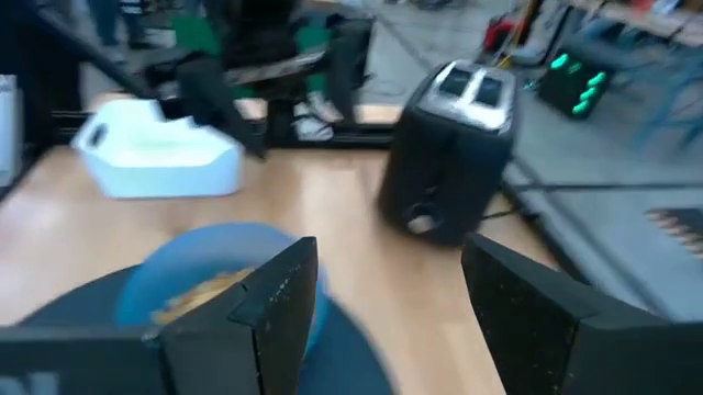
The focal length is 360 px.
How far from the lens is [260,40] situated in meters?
0.28

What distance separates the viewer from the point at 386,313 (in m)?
0.40

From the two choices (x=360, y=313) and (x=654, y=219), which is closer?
(x=360, y=313)

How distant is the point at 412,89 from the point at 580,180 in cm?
150.2

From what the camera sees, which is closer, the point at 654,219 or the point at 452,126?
the point at 452,126

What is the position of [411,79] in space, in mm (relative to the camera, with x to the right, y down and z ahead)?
(575, -1096, 3331)

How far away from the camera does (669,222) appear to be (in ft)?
7.00

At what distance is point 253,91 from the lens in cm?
28.9

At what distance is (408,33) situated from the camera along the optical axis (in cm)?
459.6

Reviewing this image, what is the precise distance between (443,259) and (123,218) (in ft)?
1.38

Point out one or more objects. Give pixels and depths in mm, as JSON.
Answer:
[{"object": "toaster", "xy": [450, 148], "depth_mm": 396}]

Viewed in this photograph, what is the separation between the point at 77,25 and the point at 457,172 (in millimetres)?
551

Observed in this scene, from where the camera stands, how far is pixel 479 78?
506 mm

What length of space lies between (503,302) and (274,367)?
0.05 meters

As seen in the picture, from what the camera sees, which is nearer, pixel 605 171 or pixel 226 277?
pixel 226 277

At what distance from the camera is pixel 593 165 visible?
2584 mm

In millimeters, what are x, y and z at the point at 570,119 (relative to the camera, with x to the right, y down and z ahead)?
(1989, -703, 3198)

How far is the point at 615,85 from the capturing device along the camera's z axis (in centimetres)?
314.6
